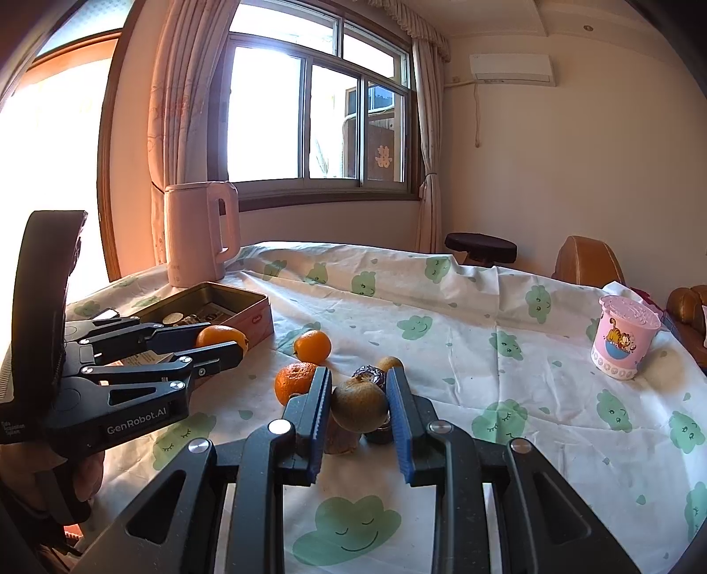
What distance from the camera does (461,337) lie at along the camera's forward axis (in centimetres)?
32.3

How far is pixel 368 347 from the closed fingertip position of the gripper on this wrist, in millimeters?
181

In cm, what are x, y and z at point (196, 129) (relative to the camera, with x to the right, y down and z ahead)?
(-67.9, -74.6, 82.6)

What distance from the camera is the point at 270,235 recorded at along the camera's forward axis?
1384 millimetres

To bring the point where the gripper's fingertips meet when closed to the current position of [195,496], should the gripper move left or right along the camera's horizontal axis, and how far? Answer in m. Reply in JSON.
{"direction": "left", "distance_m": 0.040}

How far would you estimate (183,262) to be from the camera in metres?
0.468

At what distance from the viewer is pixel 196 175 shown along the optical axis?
37.72 inches

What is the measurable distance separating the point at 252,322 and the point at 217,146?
3.857 ft

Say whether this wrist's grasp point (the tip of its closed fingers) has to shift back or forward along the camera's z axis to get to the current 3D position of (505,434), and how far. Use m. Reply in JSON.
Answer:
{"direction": "forward", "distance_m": 0.051}

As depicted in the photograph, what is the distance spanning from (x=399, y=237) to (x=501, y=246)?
33.62 inches

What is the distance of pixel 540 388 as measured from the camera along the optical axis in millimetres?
226

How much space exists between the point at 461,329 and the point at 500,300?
87 mm

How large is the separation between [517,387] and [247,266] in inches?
20.95

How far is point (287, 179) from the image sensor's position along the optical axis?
4.620 ft

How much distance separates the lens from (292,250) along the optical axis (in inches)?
20.72

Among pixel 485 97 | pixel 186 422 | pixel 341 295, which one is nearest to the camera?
pixel 186 422

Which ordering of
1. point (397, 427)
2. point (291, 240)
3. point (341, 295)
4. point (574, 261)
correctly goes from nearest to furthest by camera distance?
point (397, 427) → point (341, 295) → point (574, 261) → point (291, 240)

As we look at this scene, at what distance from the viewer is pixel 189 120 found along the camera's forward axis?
771mm

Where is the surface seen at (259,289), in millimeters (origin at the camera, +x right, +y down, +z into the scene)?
(-170, -26, 455)

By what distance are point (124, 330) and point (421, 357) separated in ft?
0.918

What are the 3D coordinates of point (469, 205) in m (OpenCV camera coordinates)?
(1.062, -0.921, 2.268)

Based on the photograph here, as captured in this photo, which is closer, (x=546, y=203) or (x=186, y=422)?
(x=186, y=422)

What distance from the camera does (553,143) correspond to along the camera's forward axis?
152.4 cm

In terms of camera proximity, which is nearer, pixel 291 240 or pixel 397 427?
pixel 397 427

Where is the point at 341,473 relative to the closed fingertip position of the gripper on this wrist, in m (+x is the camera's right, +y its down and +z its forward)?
(-0.012, 0.080, 0.032)

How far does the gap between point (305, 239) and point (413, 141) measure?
1425 mm

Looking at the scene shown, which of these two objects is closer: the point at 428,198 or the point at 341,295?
the point at 341,295
